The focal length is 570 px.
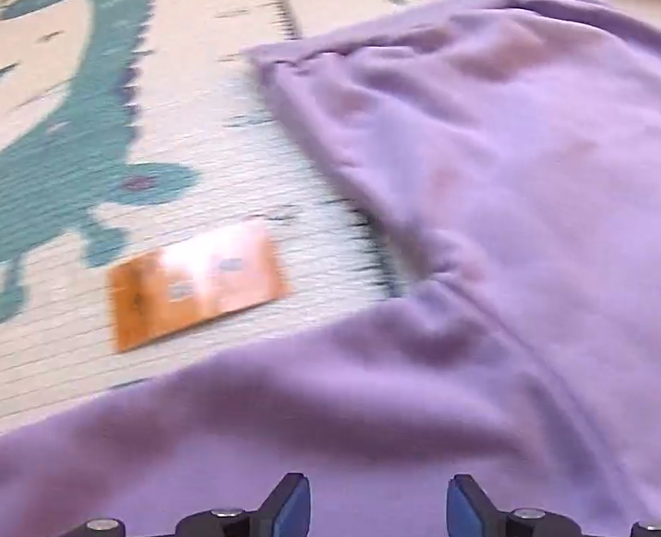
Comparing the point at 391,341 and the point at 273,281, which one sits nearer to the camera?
the point at 391,341

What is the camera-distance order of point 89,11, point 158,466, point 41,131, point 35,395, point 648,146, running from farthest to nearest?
1. point 89,11
2. point 41,131
3. point 648,146
4. point 35,395
5. point 158,466

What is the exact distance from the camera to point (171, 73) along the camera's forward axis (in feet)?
1.266

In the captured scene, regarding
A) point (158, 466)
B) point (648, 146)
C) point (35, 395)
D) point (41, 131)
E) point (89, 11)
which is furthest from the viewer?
point (89, 11)

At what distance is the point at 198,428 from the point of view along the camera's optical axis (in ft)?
0.637

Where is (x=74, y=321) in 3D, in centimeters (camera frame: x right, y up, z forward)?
(-11.6, -2.0, 23.8)

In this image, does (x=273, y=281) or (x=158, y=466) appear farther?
(x=273, y=281)

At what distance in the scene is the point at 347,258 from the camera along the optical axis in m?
0.254

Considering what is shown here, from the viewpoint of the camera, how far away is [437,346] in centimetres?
20.6

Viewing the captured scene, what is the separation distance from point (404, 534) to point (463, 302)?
89 millimetres

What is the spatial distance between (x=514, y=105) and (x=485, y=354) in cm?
18.4

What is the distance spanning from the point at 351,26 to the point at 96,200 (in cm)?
22.9

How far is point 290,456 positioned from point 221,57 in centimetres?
31.0

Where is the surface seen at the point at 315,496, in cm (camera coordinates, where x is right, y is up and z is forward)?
(-0.6, -7.5, 17.8)

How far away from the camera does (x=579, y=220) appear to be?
0.250 m

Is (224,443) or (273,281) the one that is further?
(273,281)

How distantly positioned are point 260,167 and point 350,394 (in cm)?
15.0

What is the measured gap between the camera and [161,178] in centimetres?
30.2

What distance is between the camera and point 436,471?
0.180m

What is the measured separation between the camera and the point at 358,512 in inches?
6.86

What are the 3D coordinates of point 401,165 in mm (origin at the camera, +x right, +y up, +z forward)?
(36, 54, 288)

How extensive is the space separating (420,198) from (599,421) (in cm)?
13.2

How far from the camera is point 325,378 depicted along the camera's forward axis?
20.2 centimetres
